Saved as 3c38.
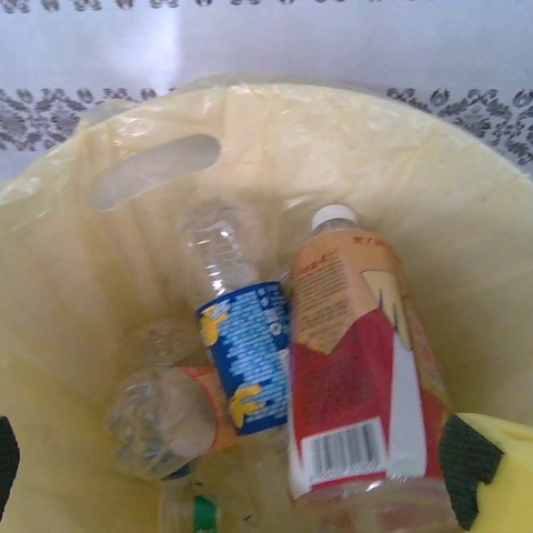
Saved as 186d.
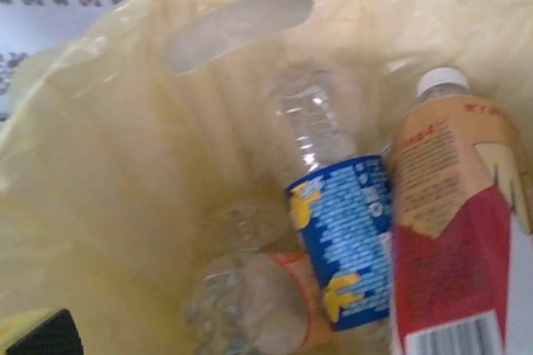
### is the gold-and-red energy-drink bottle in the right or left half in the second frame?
right

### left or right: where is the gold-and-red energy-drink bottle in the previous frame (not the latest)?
right

